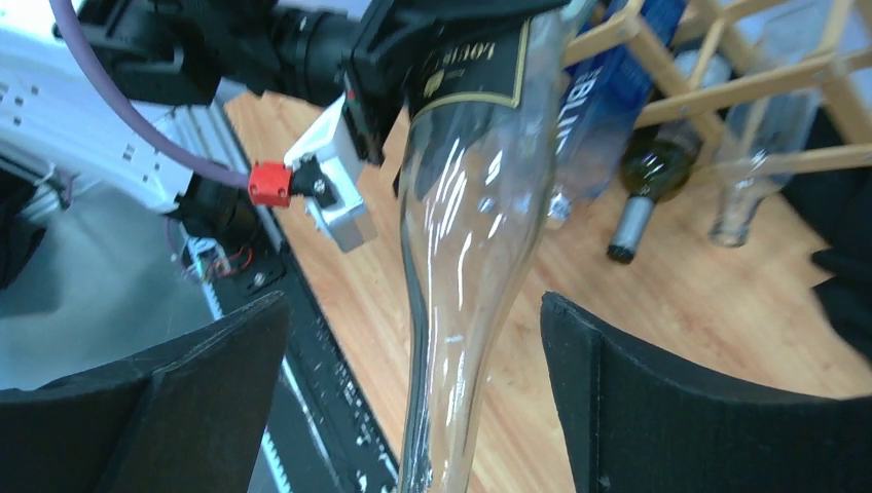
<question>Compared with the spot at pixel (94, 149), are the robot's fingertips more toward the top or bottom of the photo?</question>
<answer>The robot's fingertips are closer to the bottom edge than the spot at pixel (94, 149).</answer>
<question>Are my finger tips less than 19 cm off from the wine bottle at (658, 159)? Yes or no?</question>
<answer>No.</answer>
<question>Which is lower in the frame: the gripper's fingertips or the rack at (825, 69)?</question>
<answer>In the frame, the gripper's fingertips appear lower than the rack at (825, 69).</answer>
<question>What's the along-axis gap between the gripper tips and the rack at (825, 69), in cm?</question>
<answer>I'd say 23.2 cm.</answer>
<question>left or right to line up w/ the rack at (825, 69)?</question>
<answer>The answer is right.</answer>
